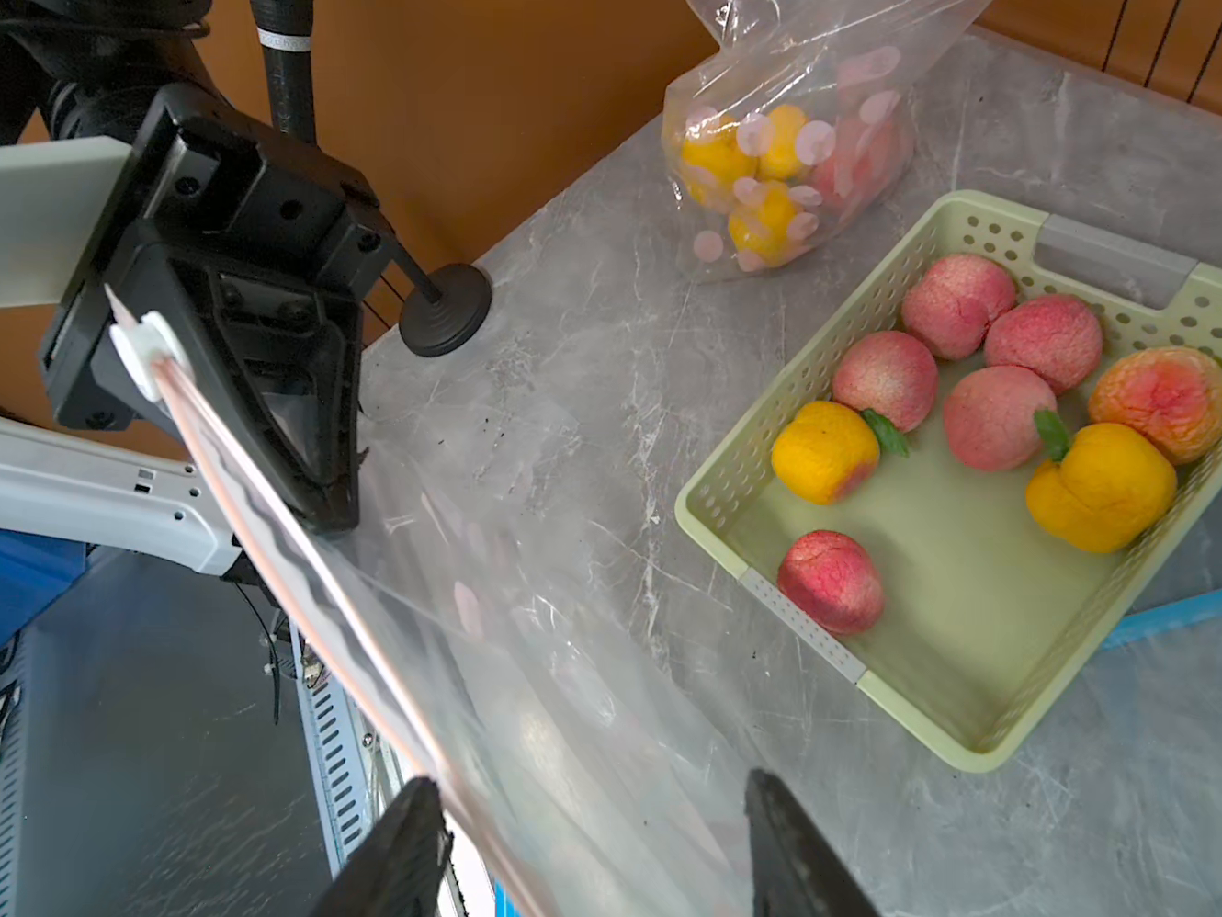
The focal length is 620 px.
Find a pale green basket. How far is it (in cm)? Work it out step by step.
Location: (1006, 605)
Opposite edges: (821, 653), (1150, 246)
Size in pixels = √((1150 - 821)² + (653 - 246)²) = 523 px
True size ≈ 29.4 cm
Distance from the camera = focal length × true size / size in pixels = 620 × 29.4 / 523 = 34.9 cm
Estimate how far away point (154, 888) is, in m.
0.516
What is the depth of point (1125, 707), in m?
0.339
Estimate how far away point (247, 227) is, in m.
0.182
